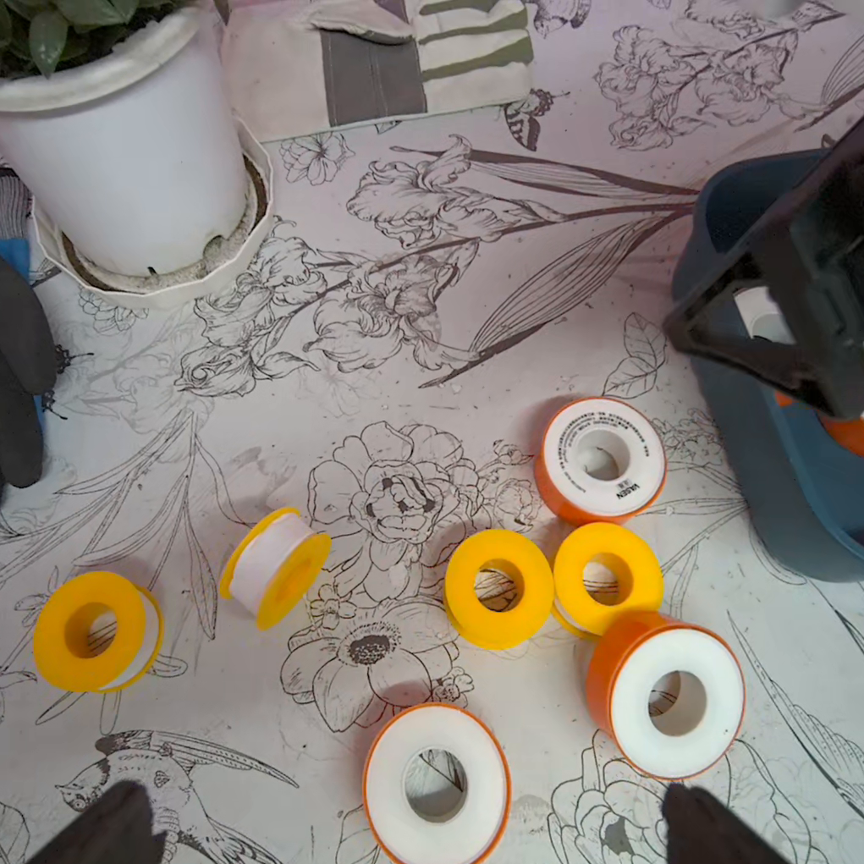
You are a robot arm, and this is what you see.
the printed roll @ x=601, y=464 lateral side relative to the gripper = right
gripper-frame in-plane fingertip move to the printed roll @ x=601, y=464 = 11 centimeters to the right / 5 centimeters down
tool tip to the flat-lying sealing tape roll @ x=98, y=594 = 27 centimeters
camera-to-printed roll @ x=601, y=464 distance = 35 centimeters
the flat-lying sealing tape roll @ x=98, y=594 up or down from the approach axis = down
